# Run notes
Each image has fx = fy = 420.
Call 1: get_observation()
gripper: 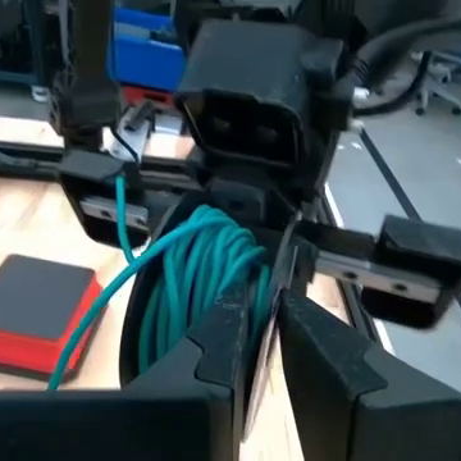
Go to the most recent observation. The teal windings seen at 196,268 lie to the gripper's left.
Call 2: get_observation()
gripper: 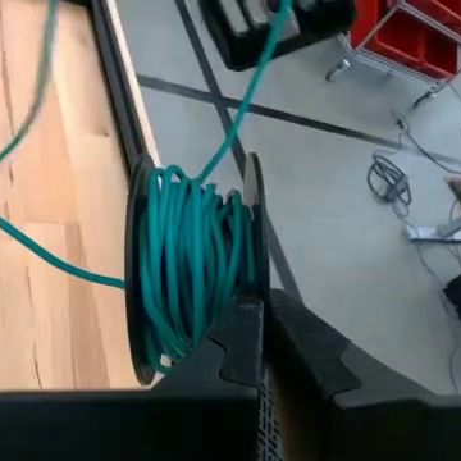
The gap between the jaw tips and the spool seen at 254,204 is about 2.8 cm.
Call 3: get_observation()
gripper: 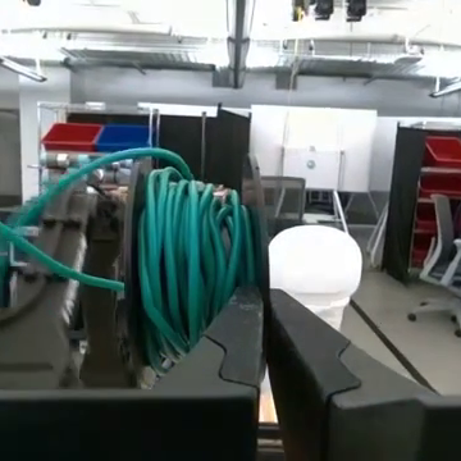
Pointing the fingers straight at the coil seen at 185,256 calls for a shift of 2.1 cm to the left and 0.9 cm up.
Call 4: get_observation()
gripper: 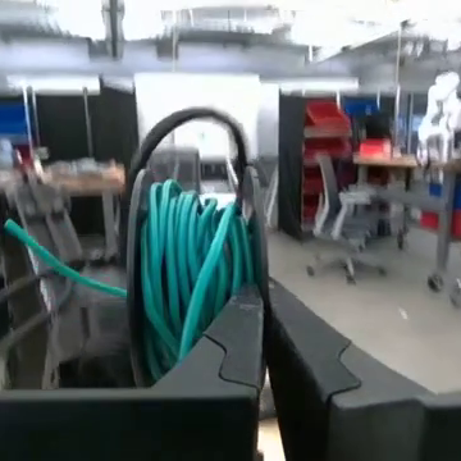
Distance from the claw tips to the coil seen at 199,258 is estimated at 2.2 cm.
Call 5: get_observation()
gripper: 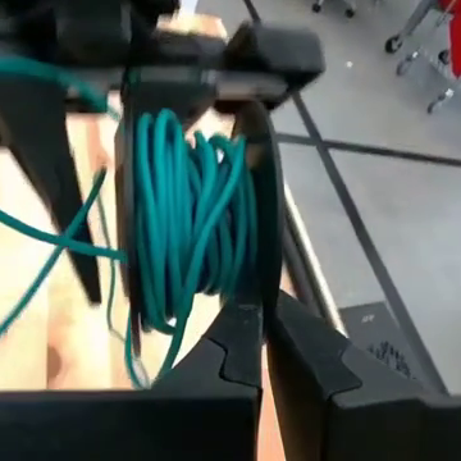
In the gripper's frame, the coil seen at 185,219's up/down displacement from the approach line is 2.0 cm up.
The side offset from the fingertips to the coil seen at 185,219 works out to 2.1 cm to the left.
